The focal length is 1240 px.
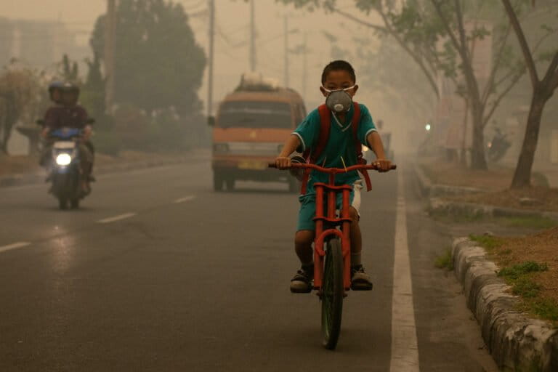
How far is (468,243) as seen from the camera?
1221 cm

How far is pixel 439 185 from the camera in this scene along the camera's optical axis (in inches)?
1004

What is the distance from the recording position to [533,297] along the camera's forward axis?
322 inches

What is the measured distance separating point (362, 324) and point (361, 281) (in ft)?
2.82

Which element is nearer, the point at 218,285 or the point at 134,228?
the point at 218,285

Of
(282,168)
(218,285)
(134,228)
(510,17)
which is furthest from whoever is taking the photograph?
(510,17)

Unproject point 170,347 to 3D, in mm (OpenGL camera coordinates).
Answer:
(-664, -988, -7602)

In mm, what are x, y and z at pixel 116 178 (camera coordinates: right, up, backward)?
(-4145, 195, -31734)

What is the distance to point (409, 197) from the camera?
26.3 meters

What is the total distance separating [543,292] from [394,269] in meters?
3.90

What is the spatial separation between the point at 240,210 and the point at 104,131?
2476 cm

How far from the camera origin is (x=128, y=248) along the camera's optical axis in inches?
538

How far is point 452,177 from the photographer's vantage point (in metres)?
29.8

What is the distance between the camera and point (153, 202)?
2198 centimetres

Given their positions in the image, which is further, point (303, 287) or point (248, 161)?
point (248, 161)

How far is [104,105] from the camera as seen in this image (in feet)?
146

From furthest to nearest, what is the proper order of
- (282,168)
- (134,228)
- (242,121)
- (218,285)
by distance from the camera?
(242,121) > (134,228) > (218,285) > (282,168)

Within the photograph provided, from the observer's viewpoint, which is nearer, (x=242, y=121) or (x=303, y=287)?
(x=303, y=287)

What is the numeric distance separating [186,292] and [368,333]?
2.27 m

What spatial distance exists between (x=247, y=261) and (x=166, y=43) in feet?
158

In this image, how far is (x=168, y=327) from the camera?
27.5 ft

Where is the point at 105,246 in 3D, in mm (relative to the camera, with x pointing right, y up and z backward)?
(-1926, -674, -13820)

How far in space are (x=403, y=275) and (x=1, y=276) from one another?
3704mm
